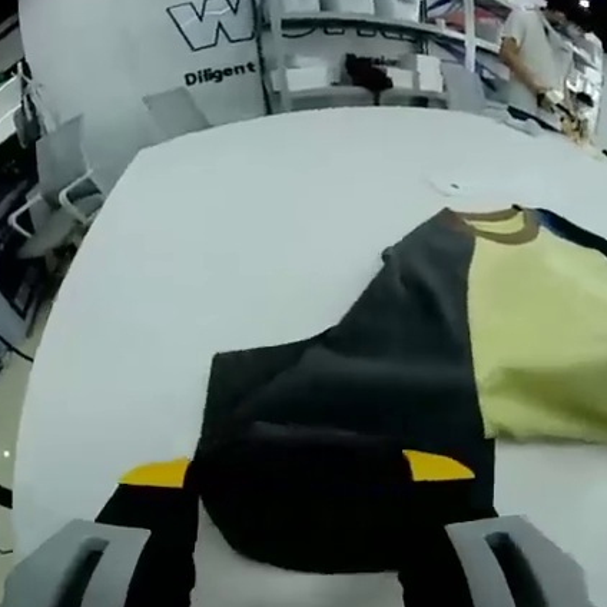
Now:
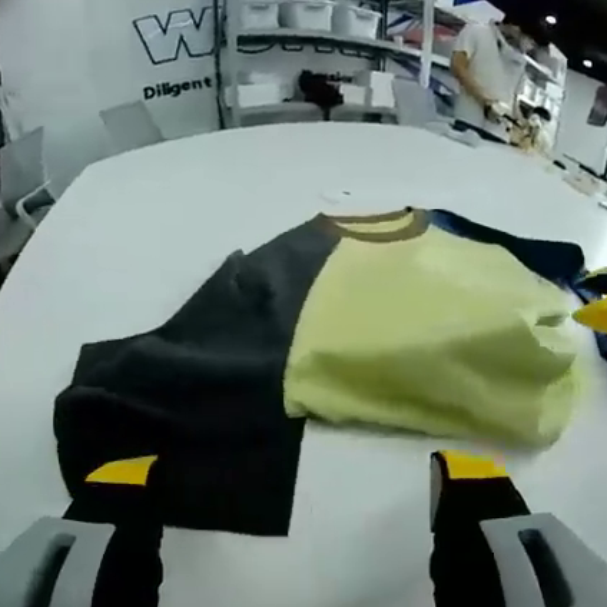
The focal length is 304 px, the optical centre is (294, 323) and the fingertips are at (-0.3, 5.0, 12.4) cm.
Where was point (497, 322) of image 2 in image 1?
out of view
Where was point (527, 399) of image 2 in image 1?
out of view
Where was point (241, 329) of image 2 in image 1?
[412, 340]
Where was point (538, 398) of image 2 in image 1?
out of view
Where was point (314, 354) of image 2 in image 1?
[503, 369]
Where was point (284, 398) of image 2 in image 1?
[483, 418]
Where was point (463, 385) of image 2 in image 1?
out of view
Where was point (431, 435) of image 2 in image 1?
[585, 443]
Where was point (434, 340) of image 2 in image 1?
[604, 352]
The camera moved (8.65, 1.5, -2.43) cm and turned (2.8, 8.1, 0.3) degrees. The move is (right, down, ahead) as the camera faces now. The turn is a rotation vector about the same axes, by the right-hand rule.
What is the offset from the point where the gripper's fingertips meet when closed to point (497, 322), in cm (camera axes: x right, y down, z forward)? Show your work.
Same point in image 1: out of view, so can't triangulate
Depth ≈ 13.2 cm
Right of the camera ≈ 10.5 cm
Down from the camera ≈ 0.0 cm
Offset = (right, down, depth) − fingertips = (10.5, 0.0, 13.2) − (-0.3, 5.0, 12.4) = (10.8, -5.0, 0.8) cm
Between the fingers? no
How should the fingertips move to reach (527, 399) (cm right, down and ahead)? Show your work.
Same point in image 1: out of view, so can't triangulate
Depth ≈ 13.3 cm
Right of the camera ≈ 13.5 cm
Down from the camera ≈ 4.4 cm
Offset = (right, down, depth) − fingertips = (13.5, 4.4, 13.3) − (-0.3, 5.0, 12.4) = (13.8, -0.6, 0.9) cm
Between the fingers? no
